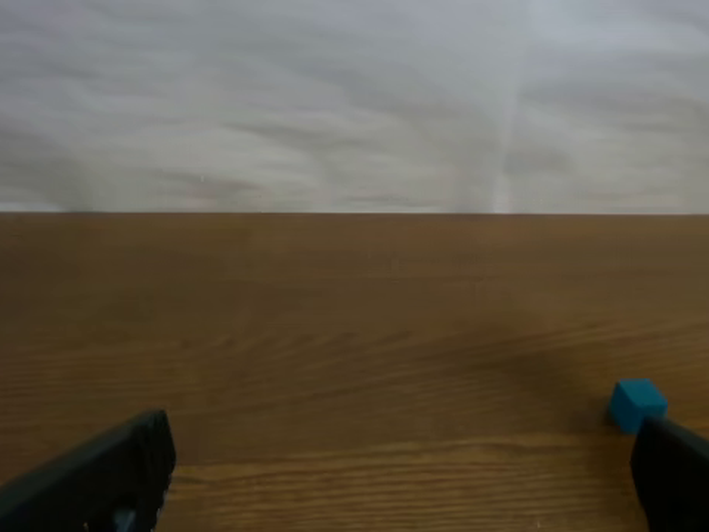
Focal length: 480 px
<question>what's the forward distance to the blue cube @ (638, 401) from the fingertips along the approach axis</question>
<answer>Looks like 19.6 centimetres.</answer>
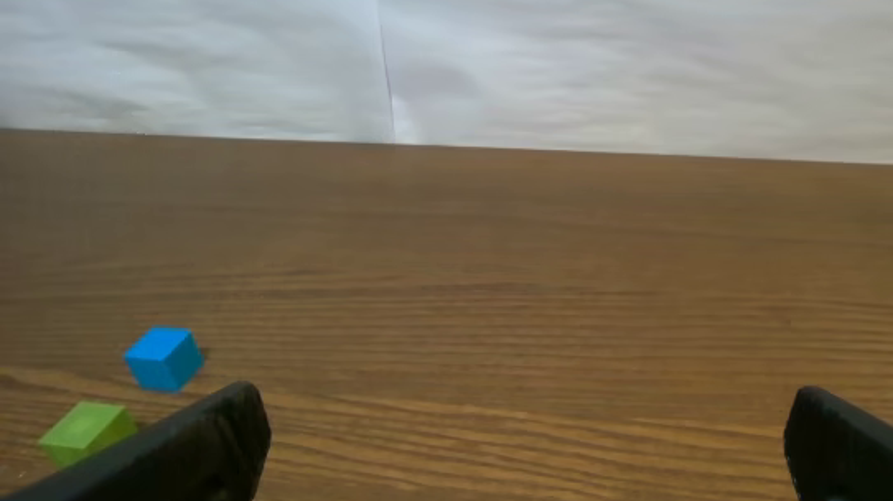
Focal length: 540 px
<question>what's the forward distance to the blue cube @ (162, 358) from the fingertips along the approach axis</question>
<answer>Looks like 17.0 centimetres.</answer>
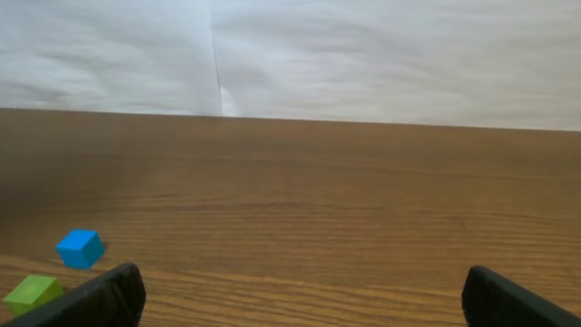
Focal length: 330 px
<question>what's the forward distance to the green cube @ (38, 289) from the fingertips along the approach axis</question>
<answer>Looks like 12.0 centimetres.</answer>
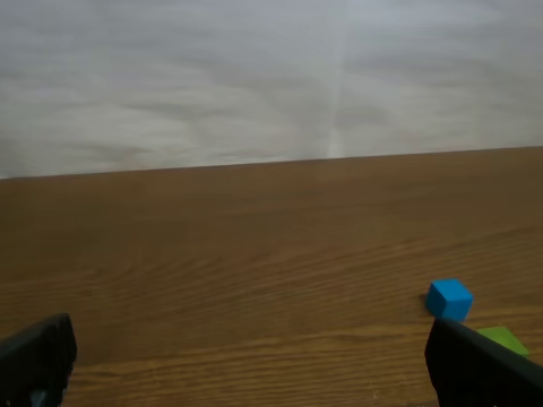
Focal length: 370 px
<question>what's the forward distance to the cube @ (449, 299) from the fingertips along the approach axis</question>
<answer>Looks like 19.3 centimetres.</answer>
